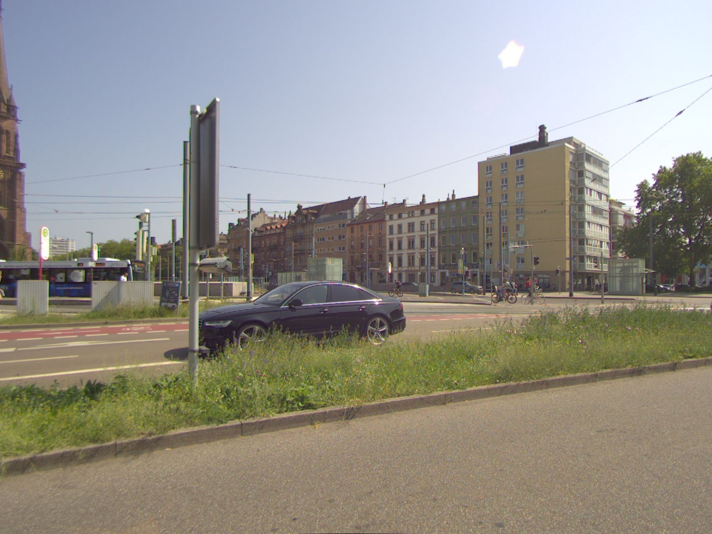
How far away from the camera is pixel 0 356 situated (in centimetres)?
808

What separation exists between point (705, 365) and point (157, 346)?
10.1m

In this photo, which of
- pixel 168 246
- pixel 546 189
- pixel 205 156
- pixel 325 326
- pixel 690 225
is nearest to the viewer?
pixel 205 156

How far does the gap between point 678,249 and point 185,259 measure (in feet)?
256

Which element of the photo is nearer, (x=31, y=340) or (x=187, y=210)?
(x=187, y=210)

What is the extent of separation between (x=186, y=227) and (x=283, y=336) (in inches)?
106

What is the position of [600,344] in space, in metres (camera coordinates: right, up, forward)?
(3.98, -1.22, 7.12)

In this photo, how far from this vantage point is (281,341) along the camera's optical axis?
7019mm

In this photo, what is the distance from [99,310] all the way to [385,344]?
432 inches

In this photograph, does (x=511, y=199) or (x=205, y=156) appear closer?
(x=205, y=156)

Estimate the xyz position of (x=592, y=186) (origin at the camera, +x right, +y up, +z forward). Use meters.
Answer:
(40.35, 13.23, 74.93)

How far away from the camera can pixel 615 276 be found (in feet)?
177

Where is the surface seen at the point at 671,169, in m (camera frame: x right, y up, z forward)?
(46.18, 13.78, 64.46)

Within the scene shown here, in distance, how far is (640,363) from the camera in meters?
6.72

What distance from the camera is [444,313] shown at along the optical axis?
1865cm

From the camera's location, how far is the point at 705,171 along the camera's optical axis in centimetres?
5952

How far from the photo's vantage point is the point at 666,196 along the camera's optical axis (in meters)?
66.1

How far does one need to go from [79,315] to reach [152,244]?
26.1ft

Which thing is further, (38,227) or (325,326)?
(38,227)

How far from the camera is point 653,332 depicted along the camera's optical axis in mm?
8546

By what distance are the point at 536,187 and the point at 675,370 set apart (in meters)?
72.0

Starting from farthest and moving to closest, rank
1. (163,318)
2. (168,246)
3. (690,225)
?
(690,225)
(168,246)
(163,318)

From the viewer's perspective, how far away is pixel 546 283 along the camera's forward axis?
71094 millimetres
